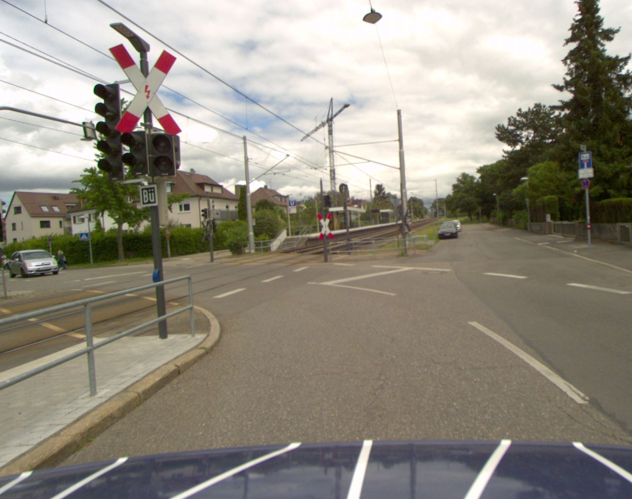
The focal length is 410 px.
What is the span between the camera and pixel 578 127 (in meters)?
19.0

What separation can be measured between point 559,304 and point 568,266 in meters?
6.39

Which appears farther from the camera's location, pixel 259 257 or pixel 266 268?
pixel 259 257

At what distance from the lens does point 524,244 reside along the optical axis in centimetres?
2294

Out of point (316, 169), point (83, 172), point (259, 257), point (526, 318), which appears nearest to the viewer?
point (526, 318)

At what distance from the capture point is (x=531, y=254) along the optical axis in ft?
56.5

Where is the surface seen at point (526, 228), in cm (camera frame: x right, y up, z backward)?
(2177, 214, -3944)

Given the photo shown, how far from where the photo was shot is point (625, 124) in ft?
60.4

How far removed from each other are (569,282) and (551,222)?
72.9ft

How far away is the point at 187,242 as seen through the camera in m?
43.5

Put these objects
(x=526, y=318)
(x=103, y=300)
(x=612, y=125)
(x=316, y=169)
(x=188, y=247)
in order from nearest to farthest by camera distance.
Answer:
(x=526, y=318), (x=103, y=300), (x=612, y=125), (x=316, y=169), (x=188, y=247)

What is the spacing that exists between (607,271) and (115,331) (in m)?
12.7

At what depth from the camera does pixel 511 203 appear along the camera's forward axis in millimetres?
46992

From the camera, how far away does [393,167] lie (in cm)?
2717

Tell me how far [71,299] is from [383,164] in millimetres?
19792

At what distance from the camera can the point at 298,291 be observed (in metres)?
11.9

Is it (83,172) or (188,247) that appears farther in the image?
(188,247)

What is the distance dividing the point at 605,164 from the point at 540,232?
14423 mm

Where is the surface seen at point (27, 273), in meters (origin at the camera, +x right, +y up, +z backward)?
(-16.06, -1.32, -25.66)

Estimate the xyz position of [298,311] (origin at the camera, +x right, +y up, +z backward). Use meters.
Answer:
(-0.29, -1.29, -8.75)

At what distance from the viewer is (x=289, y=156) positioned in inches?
1190

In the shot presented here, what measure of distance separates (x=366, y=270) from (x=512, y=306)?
8622 millimetres

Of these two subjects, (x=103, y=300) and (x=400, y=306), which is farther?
(x=103, y=300)
